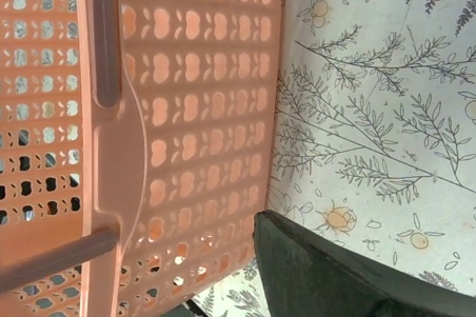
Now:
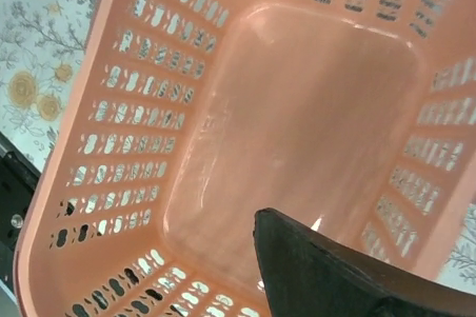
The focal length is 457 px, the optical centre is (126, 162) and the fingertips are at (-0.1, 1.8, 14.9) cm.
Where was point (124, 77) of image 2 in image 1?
[7, 83]
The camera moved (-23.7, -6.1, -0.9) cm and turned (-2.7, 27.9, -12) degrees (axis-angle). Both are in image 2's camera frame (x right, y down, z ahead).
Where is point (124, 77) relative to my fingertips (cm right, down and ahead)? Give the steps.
Match in image 1: (7, 83)
Lens distortion: small
With the camera's turn undone = (7, 83) rotated by (2.7, -27.9, 12) degrees = (-263, -26)
Disparity in x = -263 − 124 = -387 px
Pixels from centre = -263 − 126 = -389 px
Depth = (focal length × move right − pixels from centre × move ahead) ÷ disparity = (457 × (-23.7) − (-389) × (-0.9)) ÷ (-387) = (-10830.9 − 350.1) ÷ (-387) = -11181 ÷ (-387) = 28.9 cm
Right of the camera = (x − centre x) × depth ÷ focal length = (124 − 126) × 28.9 ÷ 457 = -0.1 cm
Down from the camera = (y − centre y) × depth ÷ focal length = (77 − 162) × 28.9 ÷ 457 = -5.4 cm
From the fingertips = (right, down, depth) − fingertips = (-0.1, -5.4, 28.9) − (-0.1, 1.8, 14.9) = (0.0, -7.2, 14.0) cm
Is that point where the fingertips would close? no
